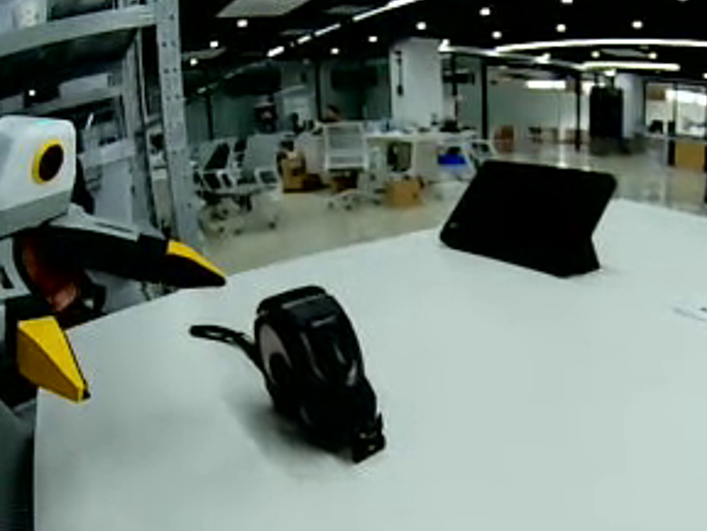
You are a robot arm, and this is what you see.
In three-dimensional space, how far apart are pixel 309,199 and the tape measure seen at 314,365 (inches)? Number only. 181.7
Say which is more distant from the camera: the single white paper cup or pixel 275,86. no single white paper cup in this image
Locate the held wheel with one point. not in frame
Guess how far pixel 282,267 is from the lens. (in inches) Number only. 26.7
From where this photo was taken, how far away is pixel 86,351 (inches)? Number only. 19.0
